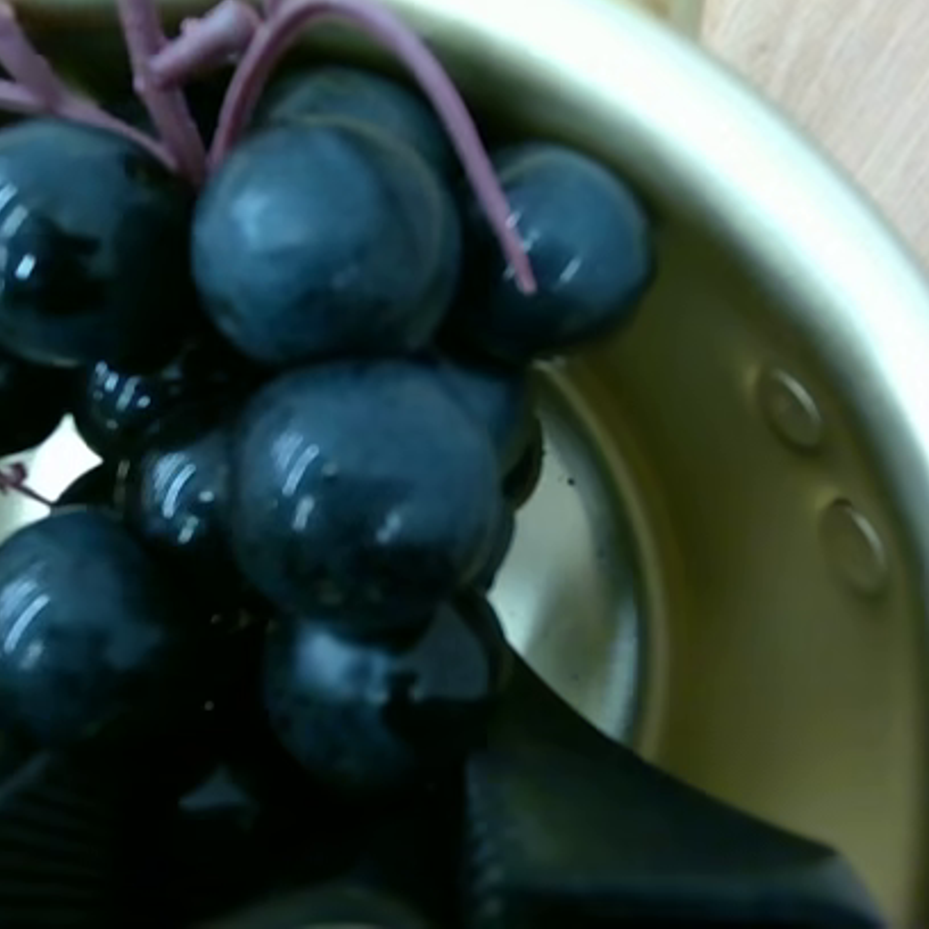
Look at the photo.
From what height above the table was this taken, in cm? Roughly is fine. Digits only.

14

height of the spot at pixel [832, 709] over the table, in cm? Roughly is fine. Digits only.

5

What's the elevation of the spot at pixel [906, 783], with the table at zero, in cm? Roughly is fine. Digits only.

6

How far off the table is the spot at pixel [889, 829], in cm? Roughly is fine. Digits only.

6

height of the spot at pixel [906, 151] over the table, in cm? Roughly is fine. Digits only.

0

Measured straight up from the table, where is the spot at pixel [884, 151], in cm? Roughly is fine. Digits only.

0

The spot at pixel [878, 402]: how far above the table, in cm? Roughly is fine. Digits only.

7

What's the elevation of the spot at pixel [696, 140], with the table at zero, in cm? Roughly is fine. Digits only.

7

